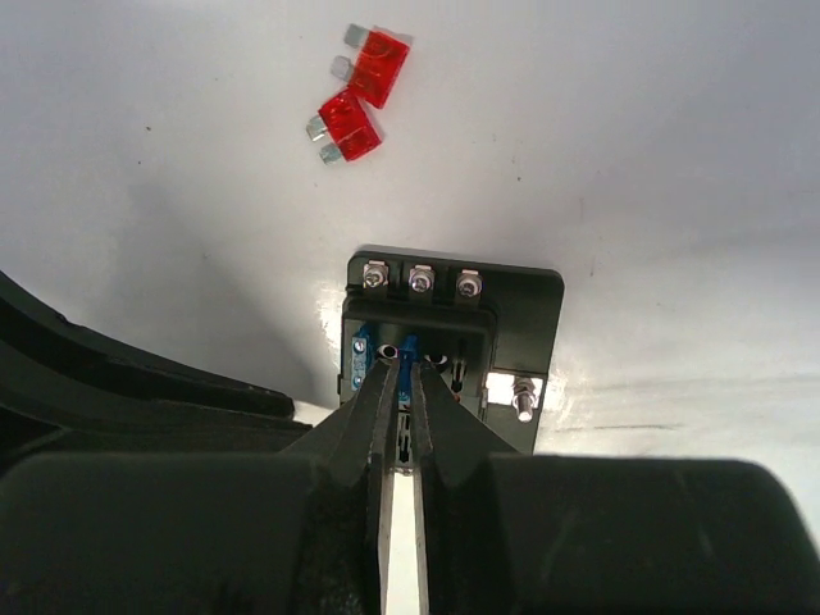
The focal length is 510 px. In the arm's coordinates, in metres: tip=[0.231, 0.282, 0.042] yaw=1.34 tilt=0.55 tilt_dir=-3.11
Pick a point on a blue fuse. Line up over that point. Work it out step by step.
Blue fuse: pixel (411, 346)
Where the gripper would land: (401, 355)
Error right in the picture ~ 0.003 m
Error up in the picture ~ 0.003 m
Picture right, in the arm's axes = (cos(yaw), sin(yaw)) = (cos(1.34), sin(1.34)) = (0.229, 0.973)
Picture up, in the arm's axes = (-sin(yaw), cos(yaw)) = (-0.973, 0.229)
Move = error right * picture right + error up * picture up = 0.003 * (0.229, 0.973) + 0.003 * (-0.973, 0.229) = (-0.002, 0.004) m
New position = tip + move = (0.231, 0.282) + (-0.002, 0.004) = (0.229, 0.286) m
Length of the move = sqrt((-0.002)**2 + 0.004**2) = 0.004 m
Lined up before the move (within 0.02 m)? 0.004 < 0.02, so yes
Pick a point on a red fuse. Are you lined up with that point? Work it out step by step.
Red fuse: pixel (342, 121)
Where the gripper would land: (401, 355)
Error right in the picture ~ -0.020 m
Error up in the picture ~ 0.070 m
Picture right, in the arm's axes = (cos(yaw), sin(yaw)) = (cos(1.34), sin(1.34)) = (0.229, 0.973)
Picture up, in the arm's axes = (-sin(yaw), cos(yaw)) = (-0.973, 0.229)
Move = error right * picture right + error up * picture up = -0.020 * (0.229, 0.973) + 0.070 * (-0.973, 0.229) = (-0.073, -0.003) m
New position = tip + move = (0.231, 0.282) + (-0.073, -0.003) = (0.158, 0.279) m
Length of the move = sqrt((-0.073)**2 + (-0.003)**2) = 0.073 m
Lined up (within 0.02 m)? 0.073 >= 0.02, so no
